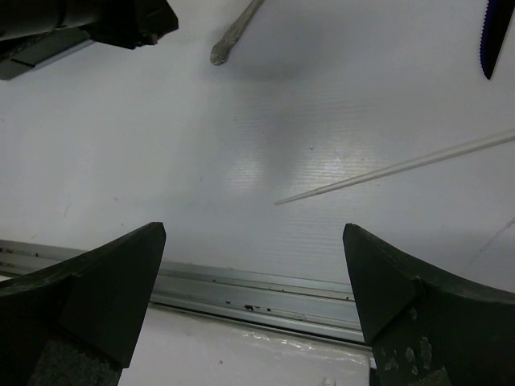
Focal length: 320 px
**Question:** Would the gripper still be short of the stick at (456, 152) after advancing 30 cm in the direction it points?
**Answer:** no

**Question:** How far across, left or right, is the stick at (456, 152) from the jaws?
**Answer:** That's 6.6 in right.

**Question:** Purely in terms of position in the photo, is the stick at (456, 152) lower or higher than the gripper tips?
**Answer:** The stick at (456, 152) is higher in the photo.

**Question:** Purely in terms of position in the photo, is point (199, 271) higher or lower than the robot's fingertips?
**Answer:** Point (199, 271) is lower in the photo.

